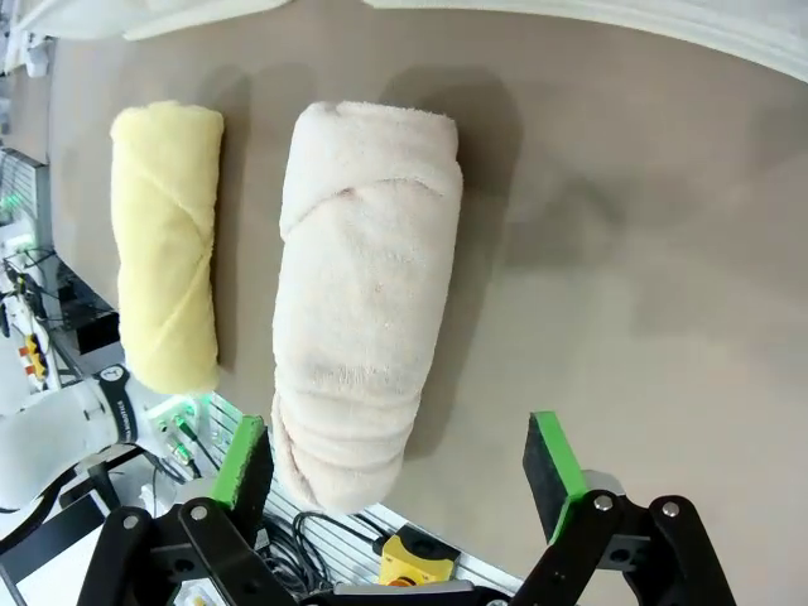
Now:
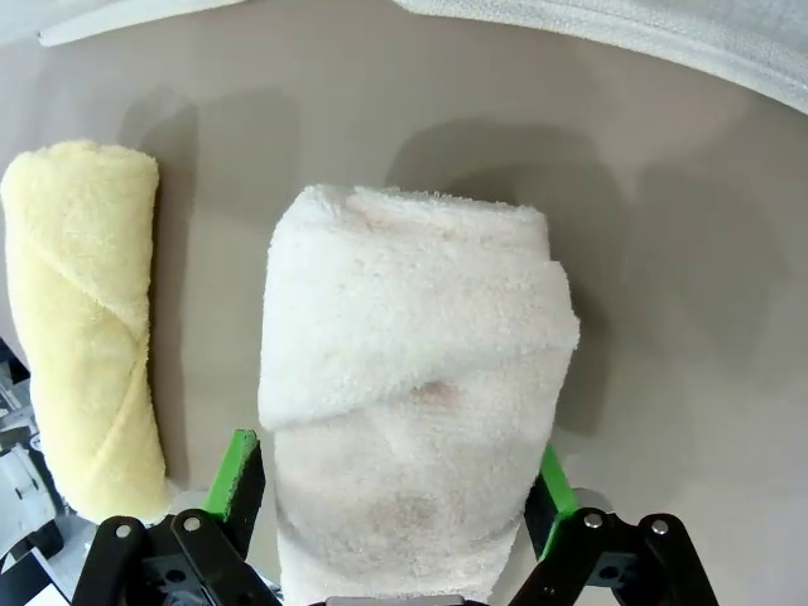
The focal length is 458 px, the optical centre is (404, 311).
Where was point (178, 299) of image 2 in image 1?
[235, 212]
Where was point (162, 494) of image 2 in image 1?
[212, 371]
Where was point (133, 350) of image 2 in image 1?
[200, 246]
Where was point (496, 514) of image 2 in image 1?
[397, 281]
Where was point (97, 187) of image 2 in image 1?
[182, 128]
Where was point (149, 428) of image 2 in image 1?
[206, 313]
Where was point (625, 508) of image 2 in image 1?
[536, 340]
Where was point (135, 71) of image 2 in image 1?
[206, 55]
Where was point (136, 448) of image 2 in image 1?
[195, 325]
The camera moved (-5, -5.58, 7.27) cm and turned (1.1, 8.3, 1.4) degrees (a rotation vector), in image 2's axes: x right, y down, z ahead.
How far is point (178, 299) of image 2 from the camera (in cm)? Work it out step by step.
In image 1: (235, 212)
Lens distortion: too large to triangulate
Depth ≈ 21.4 cm
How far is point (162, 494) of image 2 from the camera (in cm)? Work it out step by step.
In image 1: (212, 371)
Lens distortion: too large to triangulate
Depth ≈ 24.9 cm
